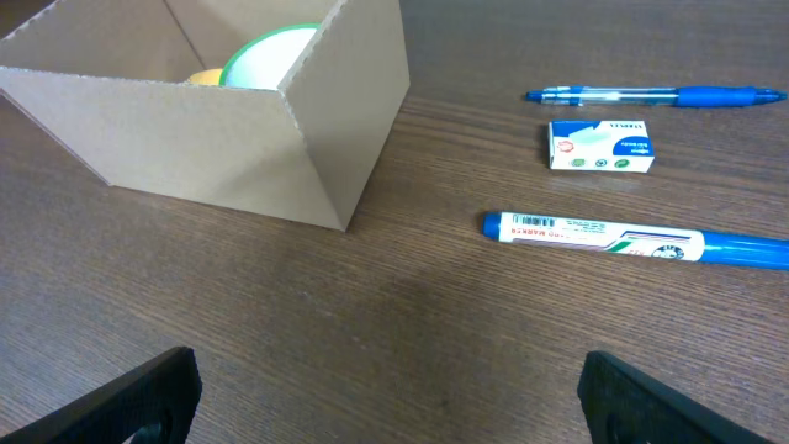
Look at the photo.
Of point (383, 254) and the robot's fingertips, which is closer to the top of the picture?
point (383, 254)
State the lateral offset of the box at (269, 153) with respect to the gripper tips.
59 mm to the left
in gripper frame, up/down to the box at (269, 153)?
21 mm up
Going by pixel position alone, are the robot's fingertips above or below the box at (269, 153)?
below
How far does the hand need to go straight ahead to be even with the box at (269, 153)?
114 mm
